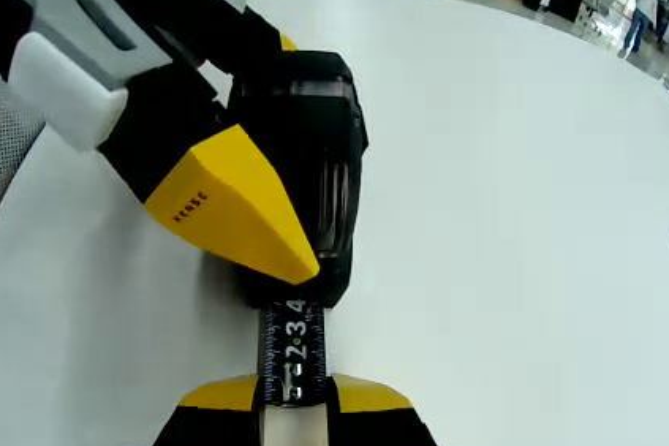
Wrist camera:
The breadth of the blade is about 2.3 centimetres.
The camera sees the blade at a depth of 11.8 centimetres.
